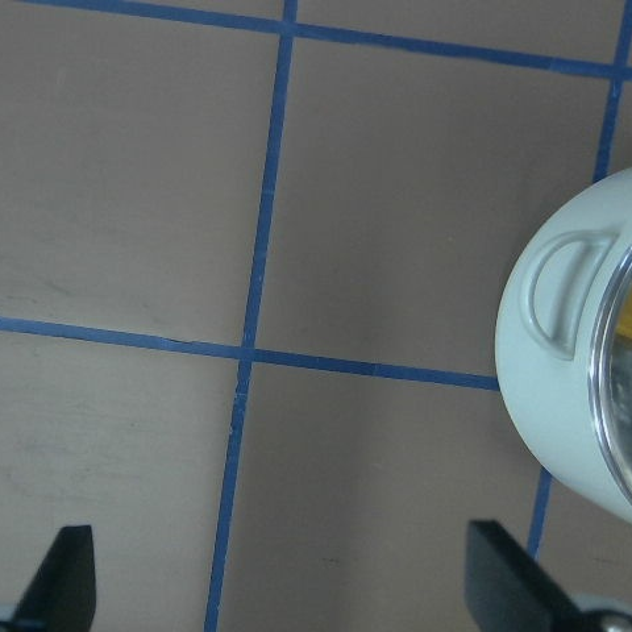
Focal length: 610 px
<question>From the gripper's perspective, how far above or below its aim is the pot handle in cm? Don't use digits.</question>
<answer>up: seven centimetres</answer>
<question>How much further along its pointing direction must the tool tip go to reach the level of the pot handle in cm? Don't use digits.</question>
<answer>nineteen centimetres</answer>
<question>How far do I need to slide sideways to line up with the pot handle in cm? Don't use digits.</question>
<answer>right: nineteen centimetres</answer>
